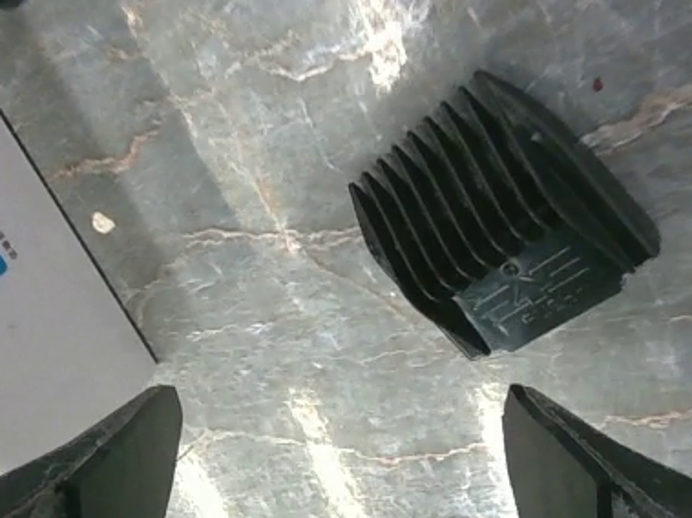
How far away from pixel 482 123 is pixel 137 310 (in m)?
0.12

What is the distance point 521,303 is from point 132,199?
0.10 m

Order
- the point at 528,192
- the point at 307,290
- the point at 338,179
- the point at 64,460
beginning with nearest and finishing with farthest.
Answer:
1. the point at 64,460
2. the point at 528,192
3. the point at 338,179
4. the point at 307,290

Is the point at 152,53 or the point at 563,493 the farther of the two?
the point at 152,53

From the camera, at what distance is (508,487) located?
19.3 cm

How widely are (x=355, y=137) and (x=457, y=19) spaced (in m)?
0.03

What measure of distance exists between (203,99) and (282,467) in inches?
4.67

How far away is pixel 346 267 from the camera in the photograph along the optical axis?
175 millimetres

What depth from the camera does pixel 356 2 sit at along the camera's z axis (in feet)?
0.46

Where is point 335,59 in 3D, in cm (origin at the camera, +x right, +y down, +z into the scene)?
(-0.2, -4.1, 14.9)

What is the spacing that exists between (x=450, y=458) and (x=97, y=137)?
0.413ft

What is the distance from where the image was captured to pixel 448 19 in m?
0.14

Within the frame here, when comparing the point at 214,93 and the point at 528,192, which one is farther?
the point at 214,93

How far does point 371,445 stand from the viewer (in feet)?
0.67

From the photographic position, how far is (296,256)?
7.01 inches

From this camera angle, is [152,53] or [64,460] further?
[152,53]

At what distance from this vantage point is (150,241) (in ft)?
0.63

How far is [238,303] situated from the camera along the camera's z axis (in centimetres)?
19.4

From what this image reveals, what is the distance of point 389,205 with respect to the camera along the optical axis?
0.497ft

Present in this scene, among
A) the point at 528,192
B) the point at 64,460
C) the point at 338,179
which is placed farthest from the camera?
the point at 338,179

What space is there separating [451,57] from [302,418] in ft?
0.38

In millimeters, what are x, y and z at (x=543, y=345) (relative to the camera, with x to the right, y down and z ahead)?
(46, 20, 166)

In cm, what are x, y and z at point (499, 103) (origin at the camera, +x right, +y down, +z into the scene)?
(2.9, -2.9, 13.6)
